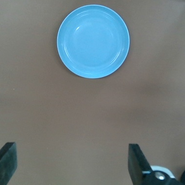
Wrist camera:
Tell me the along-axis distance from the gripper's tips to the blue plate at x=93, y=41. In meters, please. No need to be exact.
0.39
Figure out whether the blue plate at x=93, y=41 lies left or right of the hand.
right
